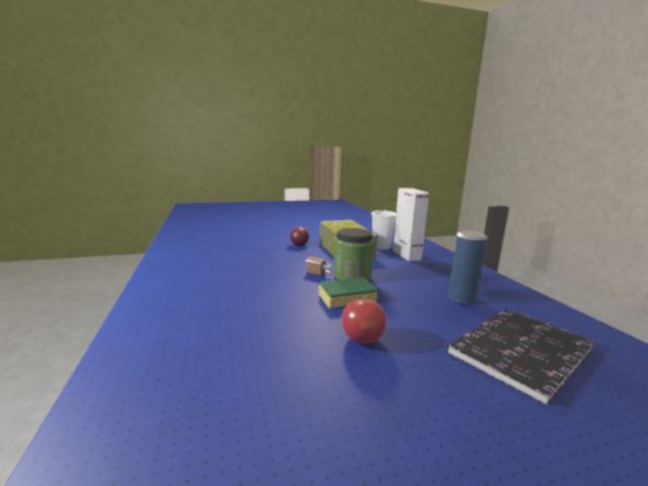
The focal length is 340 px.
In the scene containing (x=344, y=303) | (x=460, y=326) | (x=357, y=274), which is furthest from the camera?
(x=357, y=274)

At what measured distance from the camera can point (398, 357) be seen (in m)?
0.484

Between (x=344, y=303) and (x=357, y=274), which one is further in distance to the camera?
(x=357, y=274)

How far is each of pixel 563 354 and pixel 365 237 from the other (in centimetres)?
38.0

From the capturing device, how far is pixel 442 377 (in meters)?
0.446

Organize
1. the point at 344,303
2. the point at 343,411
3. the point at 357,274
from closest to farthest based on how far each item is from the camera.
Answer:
the point at 343,411 → the point at 344,303 → the point at 357,274

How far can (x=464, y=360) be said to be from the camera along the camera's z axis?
0.479m

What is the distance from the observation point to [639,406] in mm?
405

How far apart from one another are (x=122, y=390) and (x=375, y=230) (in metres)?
0.714

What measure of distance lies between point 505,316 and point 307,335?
345 mm

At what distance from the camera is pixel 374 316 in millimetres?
490

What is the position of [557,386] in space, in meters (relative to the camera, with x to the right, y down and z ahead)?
(0.288, 0.177, 0.418)

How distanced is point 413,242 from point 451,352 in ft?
1.356

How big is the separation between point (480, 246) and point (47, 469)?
65.3 centimetres

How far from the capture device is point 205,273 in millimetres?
765

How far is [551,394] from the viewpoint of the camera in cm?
40.4

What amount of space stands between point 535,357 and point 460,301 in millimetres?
190

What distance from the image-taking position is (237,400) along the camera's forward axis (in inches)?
15.63

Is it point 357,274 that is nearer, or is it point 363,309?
point 363,309

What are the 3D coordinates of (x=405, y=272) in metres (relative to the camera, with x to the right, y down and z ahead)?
(0.193, 0.071, 0.803)

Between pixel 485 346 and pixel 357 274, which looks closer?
pixel 485 346

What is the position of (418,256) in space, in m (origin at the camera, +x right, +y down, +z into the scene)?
(0.249, 0.036, 0.890)

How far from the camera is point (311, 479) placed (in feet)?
1.006
